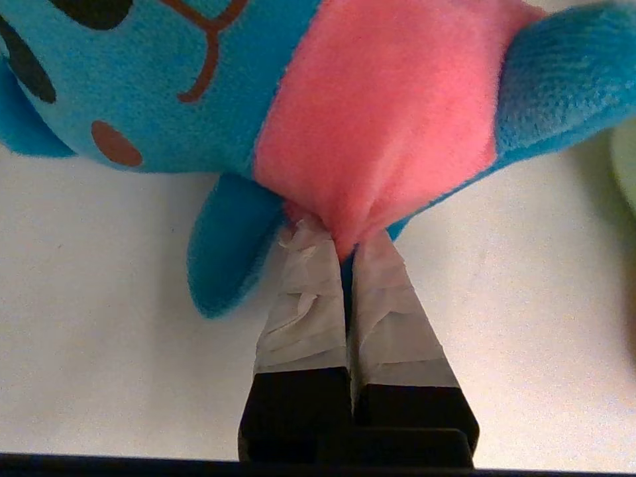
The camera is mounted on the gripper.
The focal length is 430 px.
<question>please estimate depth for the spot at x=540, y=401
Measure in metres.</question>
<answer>0.184</answer>
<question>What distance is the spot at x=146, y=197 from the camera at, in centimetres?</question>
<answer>16.2</answer>
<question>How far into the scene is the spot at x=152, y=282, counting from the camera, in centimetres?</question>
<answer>15.8</answer>
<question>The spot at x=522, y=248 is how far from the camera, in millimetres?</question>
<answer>193</answer>
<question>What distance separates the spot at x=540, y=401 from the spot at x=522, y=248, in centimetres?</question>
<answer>6.5</answer>
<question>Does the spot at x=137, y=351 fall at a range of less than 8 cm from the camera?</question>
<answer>Nope</answer>
